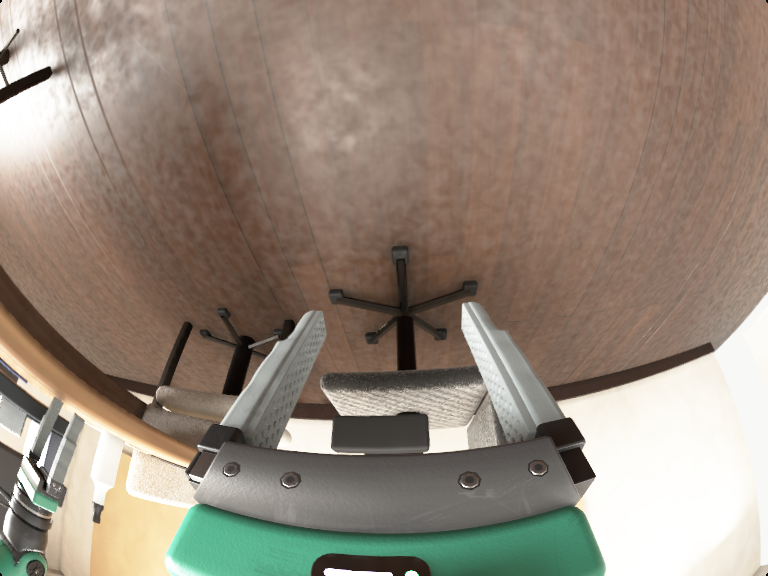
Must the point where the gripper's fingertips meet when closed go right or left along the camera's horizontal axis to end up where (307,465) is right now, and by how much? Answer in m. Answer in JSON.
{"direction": "left", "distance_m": 0.022}

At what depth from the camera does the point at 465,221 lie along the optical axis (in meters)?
0.901

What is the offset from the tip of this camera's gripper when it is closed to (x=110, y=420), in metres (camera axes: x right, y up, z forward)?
(-0.464, -0.204, 0.122)

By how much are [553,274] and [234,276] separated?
1337mm

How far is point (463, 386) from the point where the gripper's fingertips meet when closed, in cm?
63.0

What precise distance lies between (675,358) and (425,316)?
2.954 m

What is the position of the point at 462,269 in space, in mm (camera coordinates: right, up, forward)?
(296, 70, 1059)

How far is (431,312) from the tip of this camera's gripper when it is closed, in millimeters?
1105

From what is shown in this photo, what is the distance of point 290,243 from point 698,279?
2366 millimetres

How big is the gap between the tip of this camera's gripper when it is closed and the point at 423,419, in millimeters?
539

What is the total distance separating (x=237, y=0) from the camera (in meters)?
0.384

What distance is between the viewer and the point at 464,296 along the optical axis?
1099 millimetres

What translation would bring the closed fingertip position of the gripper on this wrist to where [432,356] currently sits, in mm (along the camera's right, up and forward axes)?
(261, -357, 1369)

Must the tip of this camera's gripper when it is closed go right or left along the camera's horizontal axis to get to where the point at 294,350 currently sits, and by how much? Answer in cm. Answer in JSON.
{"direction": "left", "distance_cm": 4.5}

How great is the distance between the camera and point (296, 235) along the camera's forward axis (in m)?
0.947

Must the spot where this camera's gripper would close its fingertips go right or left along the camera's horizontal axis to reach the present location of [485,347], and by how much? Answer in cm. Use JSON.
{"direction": "right", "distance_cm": 3.8}

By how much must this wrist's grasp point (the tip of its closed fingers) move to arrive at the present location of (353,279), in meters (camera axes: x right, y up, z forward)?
(-0.122, 0.051, 0.936)

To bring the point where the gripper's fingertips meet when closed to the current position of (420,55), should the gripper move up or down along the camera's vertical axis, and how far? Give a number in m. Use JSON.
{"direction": "up", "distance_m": 0.581}

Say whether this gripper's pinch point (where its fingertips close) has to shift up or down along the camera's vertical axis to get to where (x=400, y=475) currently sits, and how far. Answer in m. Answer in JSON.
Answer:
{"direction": "down", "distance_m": 0.020}

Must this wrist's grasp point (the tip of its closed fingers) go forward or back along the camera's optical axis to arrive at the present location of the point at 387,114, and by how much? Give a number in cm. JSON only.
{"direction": "forward", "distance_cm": 48.8}
